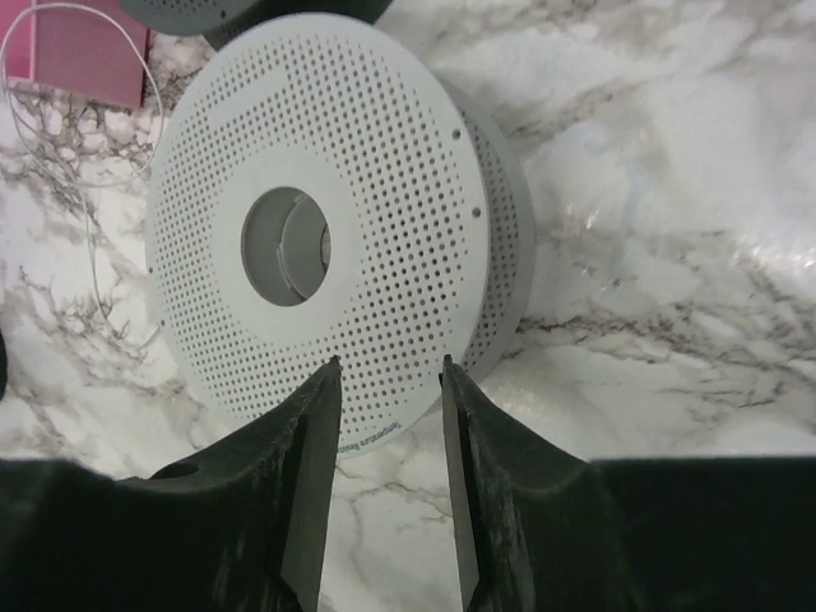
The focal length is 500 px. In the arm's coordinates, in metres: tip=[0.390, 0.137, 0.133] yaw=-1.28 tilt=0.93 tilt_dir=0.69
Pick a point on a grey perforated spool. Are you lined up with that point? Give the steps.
Grey perforated spool: at (315, 107)
Spot straight below the gripper: (455, 355)
Gap right in the image ~ -0.063 m
Gap up in the image ~ 0.104 m
Image right, in the arm's axes = (cos(yaw), sin(yaw)) = (cos(-1.28), sin(-1.28)) = (0.287, -0.958)
Image up, in the arm's axes = (-sin(yaw), cos(yaw)) = (0.958, 0.287)
Move = gap right * image right + gap up * image up = -0.063 * (0.287, -0.958) + 0.104 * (0.958, 0.287) = (0.082, 0.090) m
New position = tip + move = (0.390, 0.137) + (0.082, 0.090) = (0.472, 0.227) m
Length of the move = sqrt(0.082**2 + 0.090**2) = 0.122 m
Lined up (within 0.02 m)? 0.122 >= 0.02, so no
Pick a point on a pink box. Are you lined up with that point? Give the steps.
Pink box: at (69, 50)
Spot straight below the gripper: (455, 355)
Gap right in the image ~ -0.265 m
Gap up in the image ~ 0.181 m
Image right, in the arm's axes = (cos(yaw), sin(yaw)) = (cos(-1.28), sin(-1.28)) = (0.287, -0.958)
Image up, in the arm's axes = (-sin(yaw), cos(yaw)) = (0.958, 0.287)
Move = gap right * image right + gap up * image up = -0.265 * (0.287, -0.958) + 0.181 * (0.958, 0.287) = (0.097, 0.306) m
New position = tip + move = (0.390, 0.137) + (0.097, 0.306) = (0.487, 0.443) m
Length of the move = sqrt(0.097**2 + 0.306**2) = 0.321 m
Lined up (within 0.02 m)? 0.321 >= 0.02, so no
